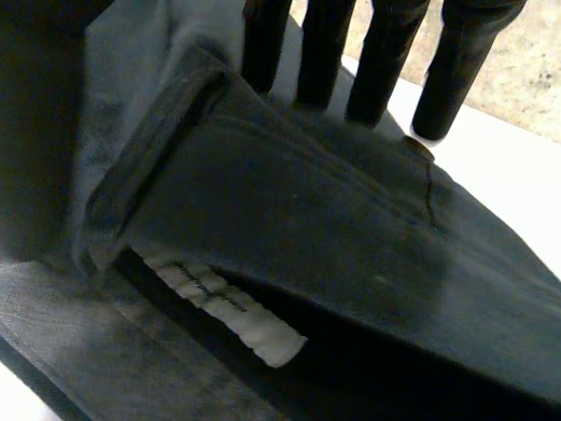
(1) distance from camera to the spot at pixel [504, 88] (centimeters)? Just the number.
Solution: 65.3
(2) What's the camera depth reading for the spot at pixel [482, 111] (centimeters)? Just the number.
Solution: 67.4
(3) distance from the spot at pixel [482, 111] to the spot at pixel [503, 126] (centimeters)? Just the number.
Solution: 4.2
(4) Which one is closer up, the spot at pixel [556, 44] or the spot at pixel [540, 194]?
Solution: spot at pixel [540, 194]
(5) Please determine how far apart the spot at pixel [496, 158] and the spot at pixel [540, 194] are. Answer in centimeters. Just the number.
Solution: 7.2
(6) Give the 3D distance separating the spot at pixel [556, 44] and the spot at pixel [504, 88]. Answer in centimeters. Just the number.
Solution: 7.9
